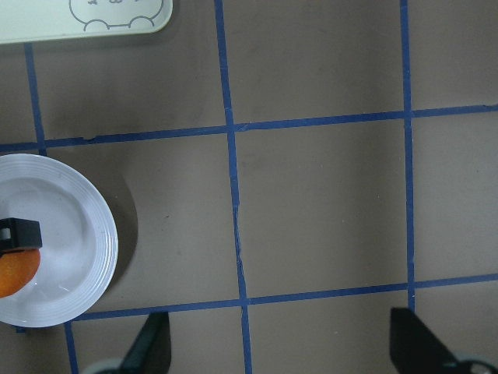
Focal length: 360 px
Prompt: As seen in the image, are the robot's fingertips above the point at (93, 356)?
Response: yes

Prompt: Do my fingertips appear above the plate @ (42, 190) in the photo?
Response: no

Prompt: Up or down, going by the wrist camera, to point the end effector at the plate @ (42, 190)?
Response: up

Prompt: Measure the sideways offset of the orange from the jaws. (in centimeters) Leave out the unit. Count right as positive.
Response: -27.2

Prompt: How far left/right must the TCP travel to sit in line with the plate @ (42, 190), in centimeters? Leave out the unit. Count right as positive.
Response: -27.6

